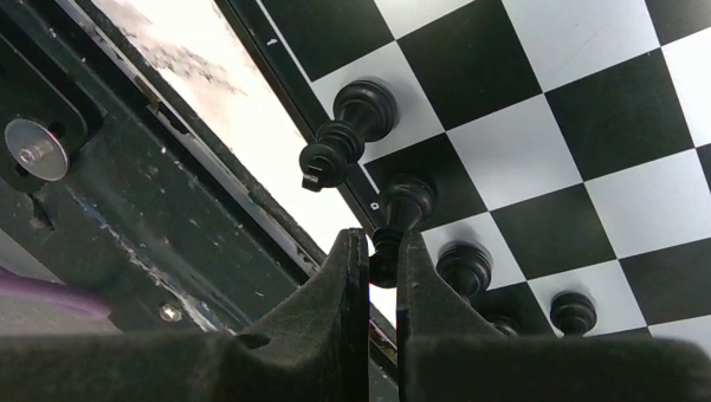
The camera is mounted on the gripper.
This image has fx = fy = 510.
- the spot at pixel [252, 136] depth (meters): 0.20
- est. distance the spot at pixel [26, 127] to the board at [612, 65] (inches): 9
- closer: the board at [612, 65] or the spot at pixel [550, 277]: board at [612, 65]
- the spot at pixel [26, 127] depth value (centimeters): 23
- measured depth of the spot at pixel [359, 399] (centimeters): 9
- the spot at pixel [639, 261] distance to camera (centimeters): 16
